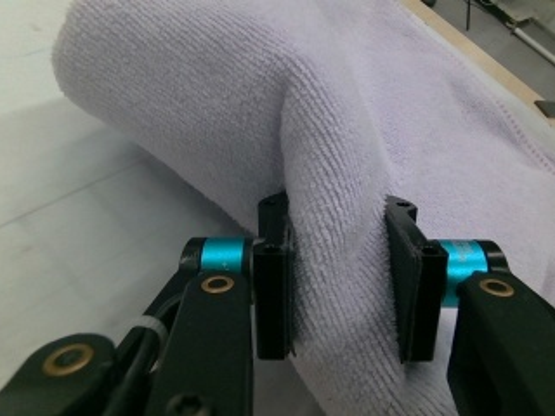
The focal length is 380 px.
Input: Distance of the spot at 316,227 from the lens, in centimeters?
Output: Roughly 8.0 cm
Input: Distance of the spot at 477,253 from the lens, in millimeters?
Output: Roughly 77 mm
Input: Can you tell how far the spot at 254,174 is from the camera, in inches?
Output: Roughly 3.6 in
